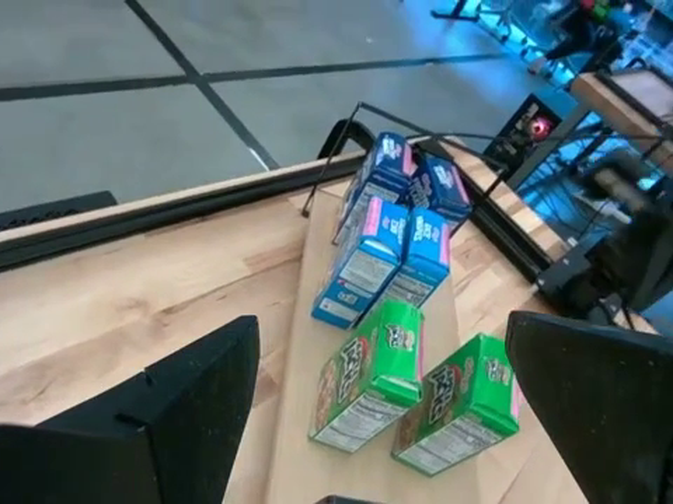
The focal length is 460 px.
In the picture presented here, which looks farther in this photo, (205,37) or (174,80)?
(205,37)

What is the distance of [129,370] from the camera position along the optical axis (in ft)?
1.355

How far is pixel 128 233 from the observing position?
1.621ft

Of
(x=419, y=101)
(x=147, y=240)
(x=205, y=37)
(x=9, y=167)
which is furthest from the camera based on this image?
(x=419, y=101)

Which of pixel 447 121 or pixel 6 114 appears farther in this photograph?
pixel 447 121

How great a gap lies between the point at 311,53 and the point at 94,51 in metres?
1.304

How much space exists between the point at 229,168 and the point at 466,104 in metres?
2.282

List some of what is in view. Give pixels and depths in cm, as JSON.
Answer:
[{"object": "shelf", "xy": [299, 445], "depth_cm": 38.5}]

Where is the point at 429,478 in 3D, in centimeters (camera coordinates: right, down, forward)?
(8.7, 21.2, 42.1)

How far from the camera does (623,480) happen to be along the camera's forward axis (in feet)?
0.223

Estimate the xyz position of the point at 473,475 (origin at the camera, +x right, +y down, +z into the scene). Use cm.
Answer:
(13.5, 22.0, 44.1)

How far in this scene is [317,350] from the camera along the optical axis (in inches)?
17.81

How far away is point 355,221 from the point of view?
0.474 m

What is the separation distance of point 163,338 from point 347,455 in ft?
0.684

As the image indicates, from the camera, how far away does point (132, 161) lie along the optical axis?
166.7 centimetres

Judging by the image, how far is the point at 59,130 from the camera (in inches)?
63.34

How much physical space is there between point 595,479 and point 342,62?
3.159 meters

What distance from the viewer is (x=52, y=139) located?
1.575 m
